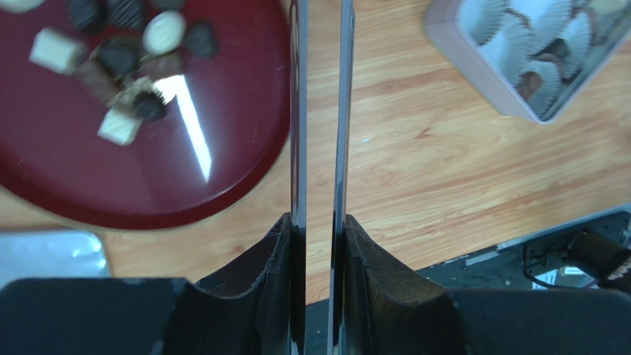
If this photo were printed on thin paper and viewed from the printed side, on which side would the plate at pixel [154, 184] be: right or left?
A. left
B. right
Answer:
A. left
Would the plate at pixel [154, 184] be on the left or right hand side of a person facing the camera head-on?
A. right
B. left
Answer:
A. right
